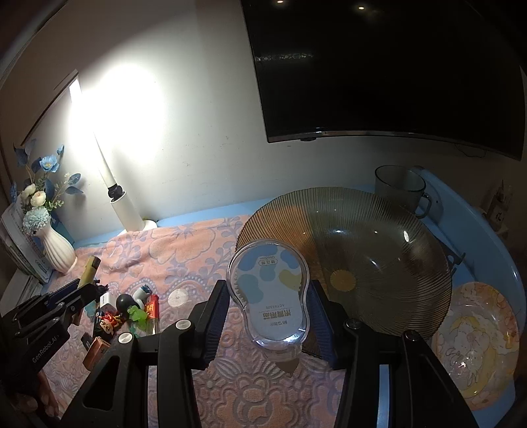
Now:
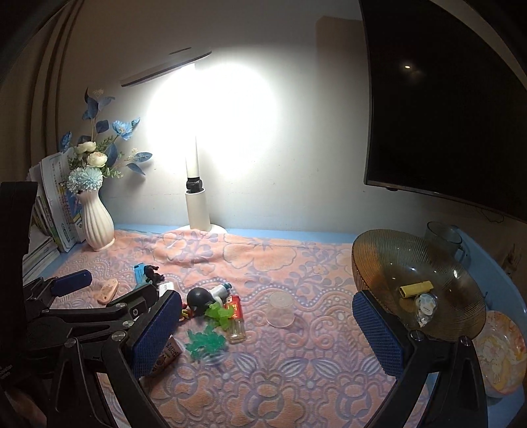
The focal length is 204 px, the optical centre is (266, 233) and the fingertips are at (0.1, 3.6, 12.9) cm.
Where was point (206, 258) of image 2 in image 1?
[136, 260]
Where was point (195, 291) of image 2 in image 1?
[120, 298]
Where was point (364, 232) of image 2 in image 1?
[280, 197]
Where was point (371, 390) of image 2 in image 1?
[272, 397]
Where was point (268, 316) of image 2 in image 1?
[179, 313]
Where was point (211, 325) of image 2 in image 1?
[132, 328]
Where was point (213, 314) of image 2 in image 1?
[133, 318]
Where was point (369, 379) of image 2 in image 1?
[272, 384]
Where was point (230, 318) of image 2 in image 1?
[146, 319]
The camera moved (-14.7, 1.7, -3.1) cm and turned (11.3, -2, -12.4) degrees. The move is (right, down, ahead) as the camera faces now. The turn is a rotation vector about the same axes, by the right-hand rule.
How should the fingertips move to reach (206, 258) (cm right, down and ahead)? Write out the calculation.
In image 1: (136, 260)
Lens distortion: too large to triangulate
Estimated depth ≈ 37.3 cm
Right of the camera ≈ -11.3 cm
Down from the camera ≈ 4.8 cm
Offset = (right, down, depth) − fingertips = (-11.3, 4.8, 37.3) − (0.1, 3.6, 12.9) = (-11.4, 1.2, 24.4) cm
Would the fingertips close on that exact spot? no
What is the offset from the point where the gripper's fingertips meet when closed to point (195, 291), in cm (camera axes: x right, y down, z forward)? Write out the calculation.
In image 1: (120, 298)
Lens distortion: too large to triangulate
Estimated depth ≈ 26.9 cm
Right of the camera ≈ -10.1 cm
Down from the camera ≈ 8.3 cm
Offset = (right, down, depth) − fingertips = (-10.1, 8.3, 26.9) − (0.1, 3.6, 12.9) = (-10.2, 4.7, 14.0) cm
Would the fingertips close on that exact spot? no
